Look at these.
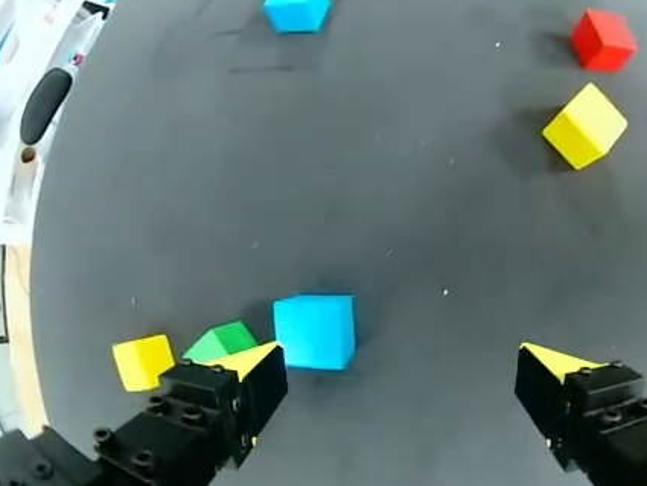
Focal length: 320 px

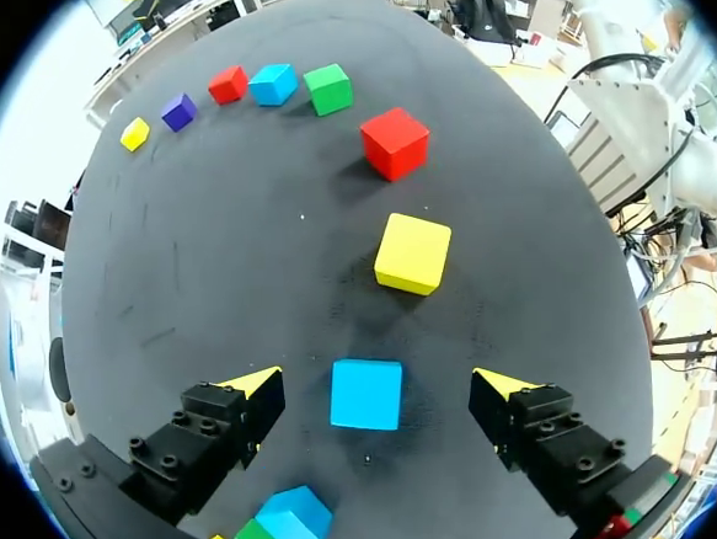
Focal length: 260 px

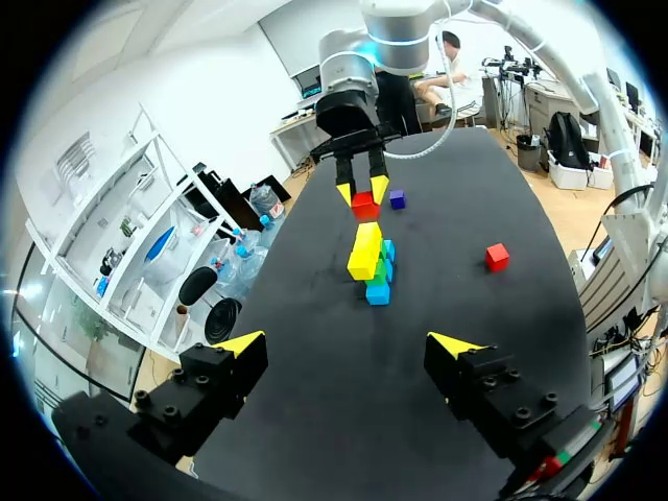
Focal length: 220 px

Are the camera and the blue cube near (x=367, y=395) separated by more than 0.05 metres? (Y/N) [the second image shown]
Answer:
Y
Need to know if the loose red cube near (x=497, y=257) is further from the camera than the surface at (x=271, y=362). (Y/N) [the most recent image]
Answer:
N
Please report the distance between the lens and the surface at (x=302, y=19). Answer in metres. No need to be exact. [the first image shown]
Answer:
Around 0.17 metres.
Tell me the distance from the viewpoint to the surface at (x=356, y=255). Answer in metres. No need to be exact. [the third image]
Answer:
Estimated at 0.32 metres.
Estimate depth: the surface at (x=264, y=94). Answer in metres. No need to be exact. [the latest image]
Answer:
It's 2.30 metres away.
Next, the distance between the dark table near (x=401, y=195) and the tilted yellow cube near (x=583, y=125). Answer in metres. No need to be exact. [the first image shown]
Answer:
Roughly 0.10 metres.
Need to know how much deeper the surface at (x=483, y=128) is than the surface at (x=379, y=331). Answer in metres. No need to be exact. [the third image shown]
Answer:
About 0.27 metres further away.
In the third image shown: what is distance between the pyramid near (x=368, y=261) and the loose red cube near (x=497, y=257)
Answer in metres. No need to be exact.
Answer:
Roughly 0.20 metres.
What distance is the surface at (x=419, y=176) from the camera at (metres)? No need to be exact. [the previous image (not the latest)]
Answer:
Close to 0.16 metres.
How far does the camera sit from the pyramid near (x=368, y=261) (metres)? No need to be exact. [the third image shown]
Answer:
0.31 metres, roughly.
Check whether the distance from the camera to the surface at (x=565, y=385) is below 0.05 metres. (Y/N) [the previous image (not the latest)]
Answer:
N
